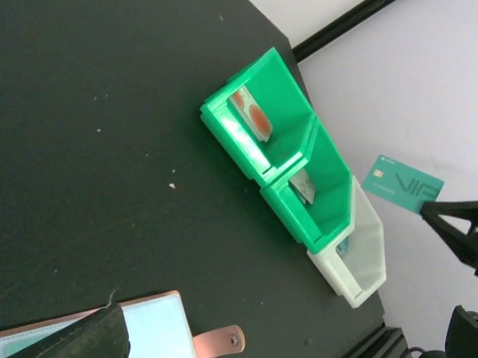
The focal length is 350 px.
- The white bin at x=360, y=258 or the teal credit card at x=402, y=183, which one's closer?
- The teal credit card is in front.
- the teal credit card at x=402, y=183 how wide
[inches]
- 2.0 inches wide.
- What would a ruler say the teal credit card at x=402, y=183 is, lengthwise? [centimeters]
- Somewhere around 8.3 centimeters.
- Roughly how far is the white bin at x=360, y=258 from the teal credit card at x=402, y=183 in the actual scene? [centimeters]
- Around 20.7 centimeters.
